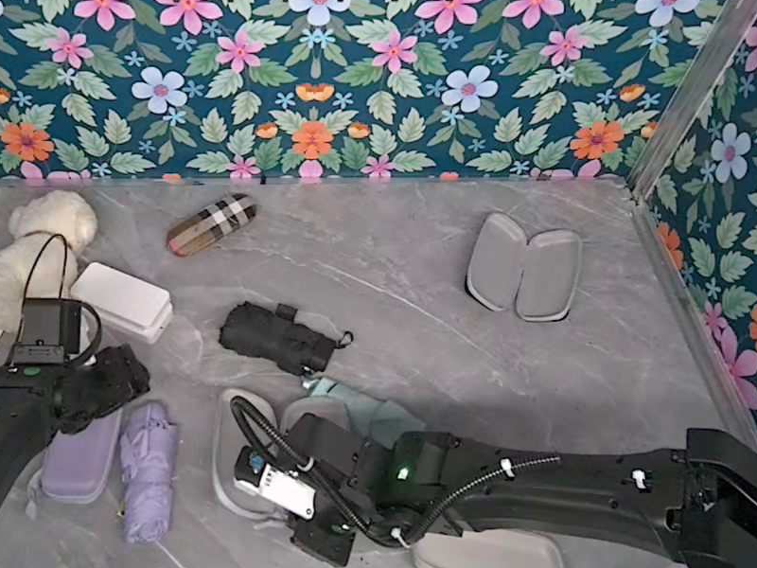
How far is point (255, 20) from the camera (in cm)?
102.9
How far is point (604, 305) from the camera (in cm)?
106.8
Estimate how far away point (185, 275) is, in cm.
110.1
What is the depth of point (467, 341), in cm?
102.8
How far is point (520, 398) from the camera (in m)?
0.967
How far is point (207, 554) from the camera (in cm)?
83.5
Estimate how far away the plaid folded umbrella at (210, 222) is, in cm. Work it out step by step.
Opposite edges: (168, 249), (253, 196)
True span ≈ 16.6 cm
Apparent span = sqrt((253 - 168)^2 + (249 - 196)^2) = 100 px
Focal length ≈ 690 px
Depth = focal length * true span / apparent span = 690 * 16.6 / 100 = 114.5 cm
